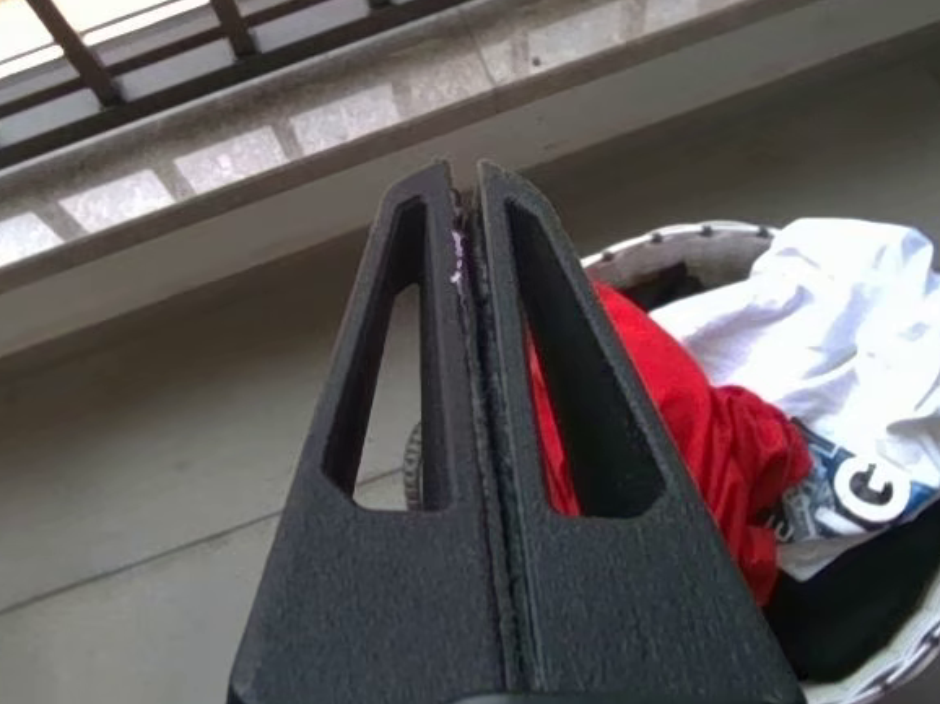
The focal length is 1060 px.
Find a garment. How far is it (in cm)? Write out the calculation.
Pixel: (825, 332)
Edges: (774, 235), (917, 515)
Size in the image = √((917 - 774)² + (515 - 235)²) = 314 px
Real size ≈ 22.1 cm
Depth = focal length · real size / size in the image = 1060 · 22.1 / 314 = 74.6 cm
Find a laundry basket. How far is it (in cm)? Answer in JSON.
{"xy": [716, 247], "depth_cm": 84.4}
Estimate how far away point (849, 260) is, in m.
0.78
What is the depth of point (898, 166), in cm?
120.1
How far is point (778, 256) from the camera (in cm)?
79.8
